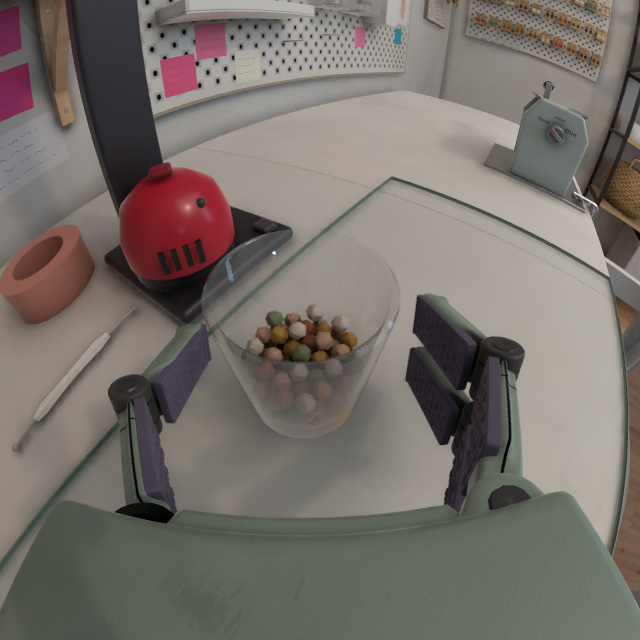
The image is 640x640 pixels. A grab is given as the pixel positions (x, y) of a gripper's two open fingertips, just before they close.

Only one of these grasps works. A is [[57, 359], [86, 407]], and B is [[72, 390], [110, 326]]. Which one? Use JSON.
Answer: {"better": "A", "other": "slips"}

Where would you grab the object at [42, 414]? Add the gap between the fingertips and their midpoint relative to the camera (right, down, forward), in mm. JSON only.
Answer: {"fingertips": [[63, 367], [82, 389]], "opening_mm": 31, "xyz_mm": [-164, 39, 160]}

